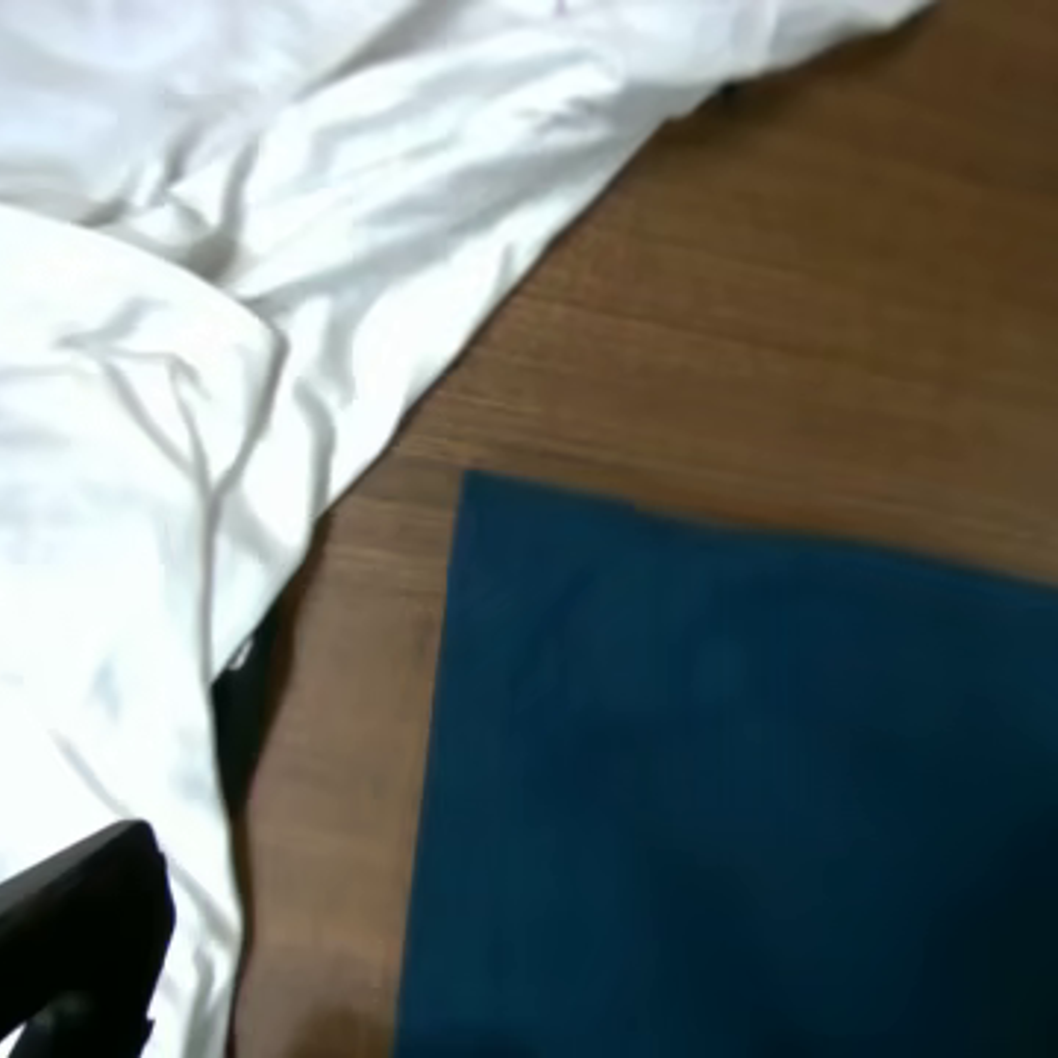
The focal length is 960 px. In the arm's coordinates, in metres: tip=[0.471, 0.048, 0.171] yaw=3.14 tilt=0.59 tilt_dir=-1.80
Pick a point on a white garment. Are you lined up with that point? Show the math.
White garment: at (116, 236)
Spot straight below the gripper: (536, 717)
Error right in the image ~ -0.115 m
Error up in the image ~ 0.128 m
Image right, in the arm's axes = (cos(yaw), sin(yaw)) = (cos(3.14), sin(3.14)) = (-1.000, 0.002)
Image up, in the arm's axes = (-sin(yaw), cos(yaw)) = (-0.002, -1.000)
Move = error right * image right + error up * image up = -0.115 * (-1.000, 0.002) + 0.128 * (-0.002, -1.000) = (0.115, -0.128) m
Goal = tip + move = (0.471, 0.048) + (0.115, -0.128) = (0.586, -0.080) m
Distance to move = sqrt(0.115**2 + (-0.128)**2) = 0.172 m
Lined up (within 0.02 m)? 0.172 >= 0.02, so no
